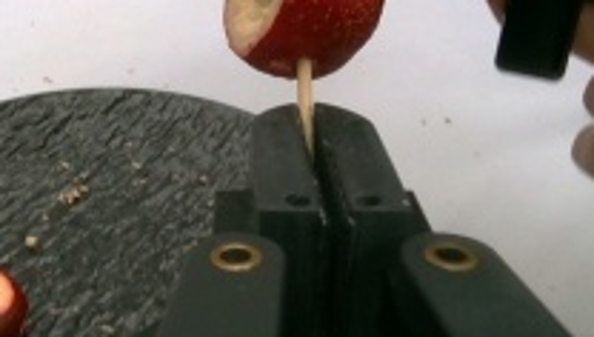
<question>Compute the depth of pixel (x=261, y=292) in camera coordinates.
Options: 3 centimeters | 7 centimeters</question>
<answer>7 centimeters</answer>
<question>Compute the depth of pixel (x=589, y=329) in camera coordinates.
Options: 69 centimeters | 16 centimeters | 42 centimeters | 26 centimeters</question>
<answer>26 centimeters</answer>
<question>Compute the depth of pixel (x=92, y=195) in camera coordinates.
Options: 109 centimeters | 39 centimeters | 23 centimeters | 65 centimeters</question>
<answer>23 centimeters</answer>
